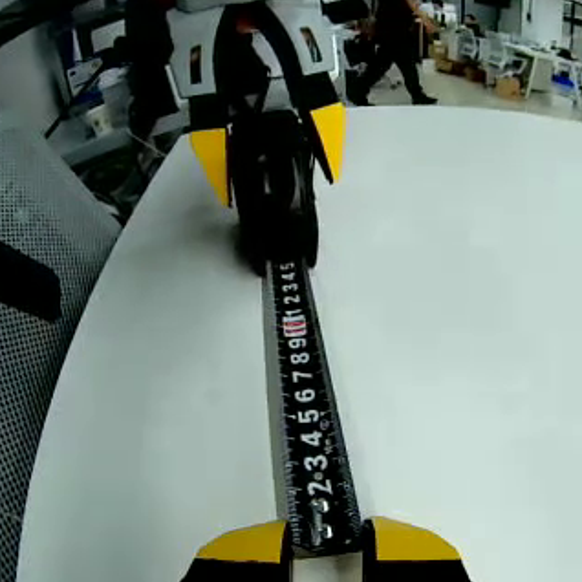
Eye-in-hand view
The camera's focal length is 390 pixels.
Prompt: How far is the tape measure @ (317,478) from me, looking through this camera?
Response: Close to 12.8 centimetres.

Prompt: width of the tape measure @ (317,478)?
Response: Approximately 2.4 centimetres.

